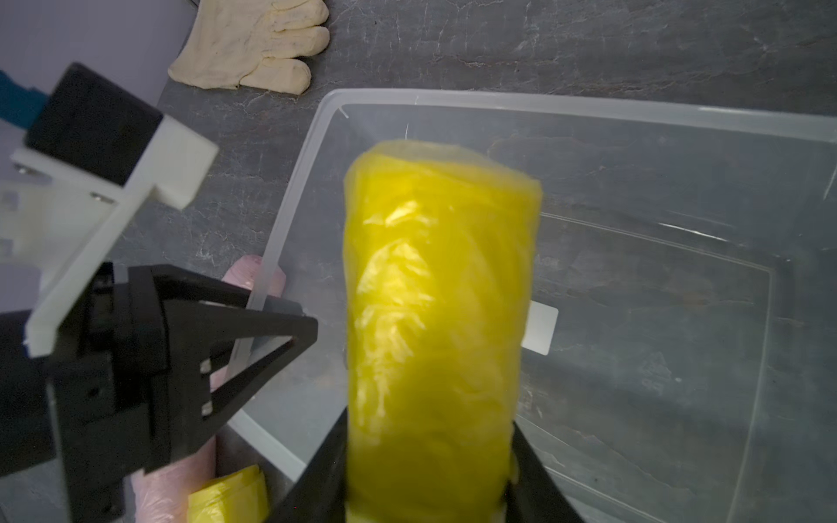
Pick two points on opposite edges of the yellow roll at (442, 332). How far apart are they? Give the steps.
True size ≈ 4.0 cm
Edges: (347, 330), (524, 334)
Size in pixels = sqrt((524 - 347)^2 + (334 - 330)^2) = 177 px
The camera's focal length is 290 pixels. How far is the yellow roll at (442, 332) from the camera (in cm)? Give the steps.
Distance = focal length * true size / size in pixels = 290 * 4.0 / 177 = 6.6 cm
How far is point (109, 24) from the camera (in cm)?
37.3
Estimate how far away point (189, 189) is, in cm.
10.1
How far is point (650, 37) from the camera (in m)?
0.21
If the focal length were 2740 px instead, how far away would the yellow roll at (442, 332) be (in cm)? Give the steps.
Distance = focal length * true size / size in pixels = 2740 * 4.0 / 177 = 61.9 cm
